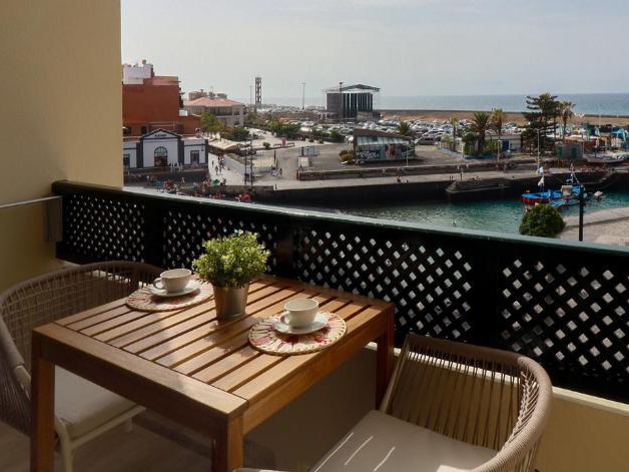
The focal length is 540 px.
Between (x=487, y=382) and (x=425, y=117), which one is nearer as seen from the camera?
(x=487, y=382)

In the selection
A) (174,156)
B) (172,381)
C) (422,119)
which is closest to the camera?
(172,381)

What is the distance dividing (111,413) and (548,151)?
1975cm

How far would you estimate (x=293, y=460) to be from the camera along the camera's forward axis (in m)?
2.24

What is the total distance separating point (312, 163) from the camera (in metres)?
17.3

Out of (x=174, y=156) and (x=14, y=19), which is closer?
(x=14, y=19)

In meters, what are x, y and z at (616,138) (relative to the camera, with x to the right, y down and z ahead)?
(11.34, -3.64, 18.96)

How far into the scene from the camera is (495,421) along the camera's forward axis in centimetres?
171

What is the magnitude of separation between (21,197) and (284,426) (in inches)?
75.3

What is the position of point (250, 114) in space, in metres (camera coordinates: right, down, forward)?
(-1.85, -3.64, 16.11)

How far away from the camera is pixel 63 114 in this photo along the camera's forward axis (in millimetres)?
3185

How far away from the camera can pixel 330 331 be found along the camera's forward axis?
1.60m

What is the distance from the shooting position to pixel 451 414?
1.81m

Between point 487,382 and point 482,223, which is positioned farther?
point 482,223

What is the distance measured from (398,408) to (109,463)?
117 centimetres

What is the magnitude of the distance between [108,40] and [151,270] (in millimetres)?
1733

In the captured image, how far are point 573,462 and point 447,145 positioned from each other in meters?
18.7

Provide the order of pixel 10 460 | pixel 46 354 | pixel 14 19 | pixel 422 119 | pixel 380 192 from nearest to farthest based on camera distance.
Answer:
pixel 46 354 → pixel 10 460 → pixel 14 19 → pixel 380 192 → pixel 422 119

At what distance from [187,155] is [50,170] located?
8197 mm

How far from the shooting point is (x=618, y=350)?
160cm

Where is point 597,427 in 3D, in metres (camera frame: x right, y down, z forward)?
(0.88, 0.59, 1.64)

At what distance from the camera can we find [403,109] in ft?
73.6

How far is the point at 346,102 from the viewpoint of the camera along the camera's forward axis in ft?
58.2
